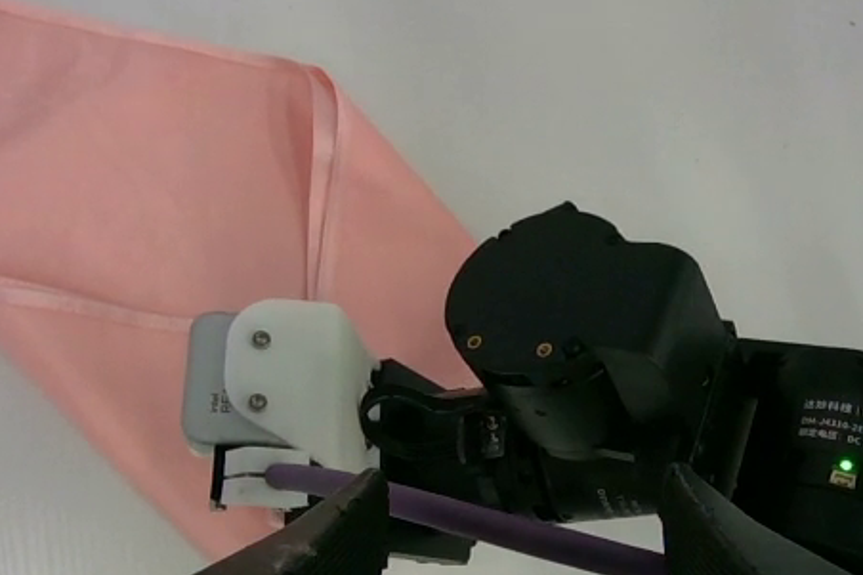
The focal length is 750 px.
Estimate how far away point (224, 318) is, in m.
0.22
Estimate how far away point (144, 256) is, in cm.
39.5
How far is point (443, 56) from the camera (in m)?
0.51
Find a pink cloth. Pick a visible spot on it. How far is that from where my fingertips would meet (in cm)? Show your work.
Where the fingertips would meet: pixel (517, 477), depth ≈ 14.9 cm
Pink cloth: pixel (136, 180), depth ≈ 40.0 cm
Forward = object depth - fingertip depth = 40.0 - 14.9 = 25.1 cm
Right of the fingertips ≈ -20.8 cm
Down from the fingertips ≈ -12.8 cm
Straight-line distance = √(forward² + right² + down²) = √(25.1² + (-20.8)² + (-12.8)²) = 35.0 cm
